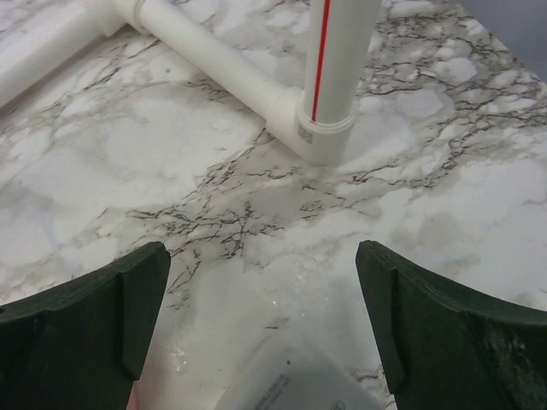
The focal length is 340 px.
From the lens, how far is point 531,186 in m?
0.213

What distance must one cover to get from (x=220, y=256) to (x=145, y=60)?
16.4 cm

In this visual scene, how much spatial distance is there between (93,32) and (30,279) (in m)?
0.178

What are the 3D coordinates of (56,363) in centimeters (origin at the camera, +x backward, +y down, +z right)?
(-7.5, 3.5, -4.9)

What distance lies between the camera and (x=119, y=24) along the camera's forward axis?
0.252m

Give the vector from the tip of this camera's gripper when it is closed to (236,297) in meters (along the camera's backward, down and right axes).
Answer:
(-0.044, 0.033, -0.017)

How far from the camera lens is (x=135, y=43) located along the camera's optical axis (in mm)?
259

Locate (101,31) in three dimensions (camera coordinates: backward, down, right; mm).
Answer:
(-247, -131, -130)

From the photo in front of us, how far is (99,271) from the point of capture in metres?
0.108

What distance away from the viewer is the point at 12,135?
23.3cm

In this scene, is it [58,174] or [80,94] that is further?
[80,94]

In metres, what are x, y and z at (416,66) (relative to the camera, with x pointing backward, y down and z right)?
(-0.247, -0.104, 0.105)

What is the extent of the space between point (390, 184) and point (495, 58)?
0.137 metres

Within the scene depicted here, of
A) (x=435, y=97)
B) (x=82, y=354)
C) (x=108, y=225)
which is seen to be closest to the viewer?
(x=82, y=354)

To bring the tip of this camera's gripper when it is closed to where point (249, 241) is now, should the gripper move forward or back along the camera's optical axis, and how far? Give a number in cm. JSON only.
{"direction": "forward", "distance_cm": 5.5}

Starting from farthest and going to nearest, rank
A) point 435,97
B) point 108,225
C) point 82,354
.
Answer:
point 435,97 > point 108,225 > point 82,354

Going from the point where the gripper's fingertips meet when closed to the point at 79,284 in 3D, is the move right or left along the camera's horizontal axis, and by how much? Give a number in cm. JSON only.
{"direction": "left", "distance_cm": 5.1}

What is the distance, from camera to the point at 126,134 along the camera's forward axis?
231mm

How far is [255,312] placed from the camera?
19.0 cm

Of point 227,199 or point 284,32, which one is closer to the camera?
point 227,199

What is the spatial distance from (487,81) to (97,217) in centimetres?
28.6

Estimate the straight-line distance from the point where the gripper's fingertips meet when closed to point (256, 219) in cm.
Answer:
6.1

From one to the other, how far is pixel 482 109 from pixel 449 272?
0.398 feet

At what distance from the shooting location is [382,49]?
0.253 metres

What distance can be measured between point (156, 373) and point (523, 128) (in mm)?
279

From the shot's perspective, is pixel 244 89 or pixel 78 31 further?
pixel 78 31

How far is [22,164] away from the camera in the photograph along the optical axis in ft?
0.739
